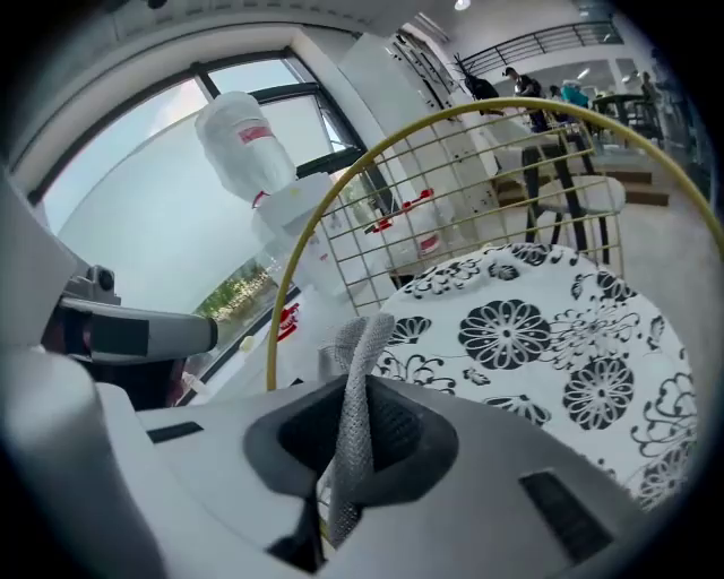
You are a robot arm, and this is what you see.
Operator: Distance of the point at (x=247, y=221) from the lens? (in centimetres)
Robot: roughly 98.9 centimeters
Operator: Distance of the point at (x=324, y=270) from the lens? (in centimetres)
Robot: roughly 61.4 centimeters
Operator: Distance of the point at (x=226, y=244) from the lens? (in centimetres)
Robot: roughly 93.8 centimeters
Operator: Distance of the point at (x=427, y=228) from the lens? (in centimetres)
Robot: roughly 108.0 centimeters
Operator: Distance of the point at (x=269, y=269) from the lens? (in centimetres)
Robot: roughly 117.8 centimeters
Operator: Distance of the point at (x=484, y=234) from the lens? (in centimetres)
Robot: roughly 114.9 centimeters
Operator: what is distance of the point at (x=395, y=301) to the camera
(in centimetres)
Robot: roughly 23.8 centimeters
